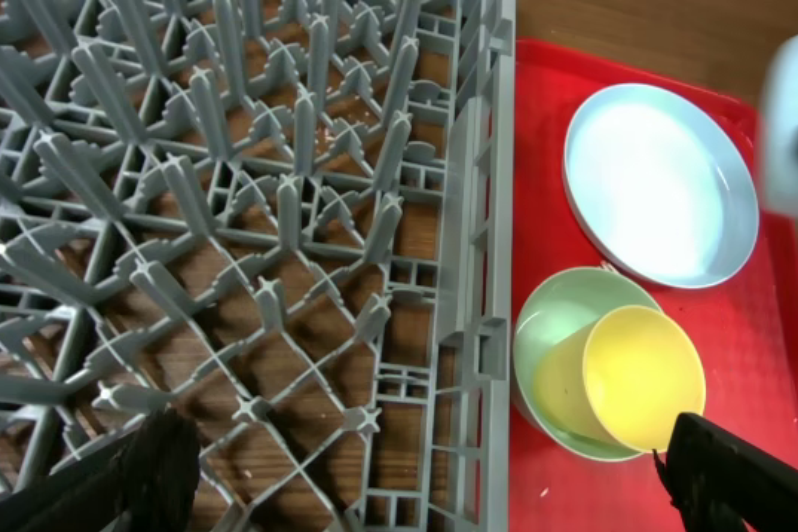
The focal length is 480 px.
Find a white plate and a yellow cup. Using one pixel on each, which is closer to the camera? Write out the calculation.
White plate: at (659, 180), depth ≈ 41.2 cm
Yellow cup: at (618, 376), depth ≈ 30.8 cm
Comparison: 30.8 < 41.2
Answer: yellow cup
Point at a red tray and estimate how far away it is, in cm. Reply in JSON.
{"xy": [745, 320], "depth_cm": 39.4}
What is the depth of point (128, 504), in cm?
7.6
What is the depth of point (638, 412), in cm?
28.6
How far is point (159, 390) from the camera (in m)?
0.266
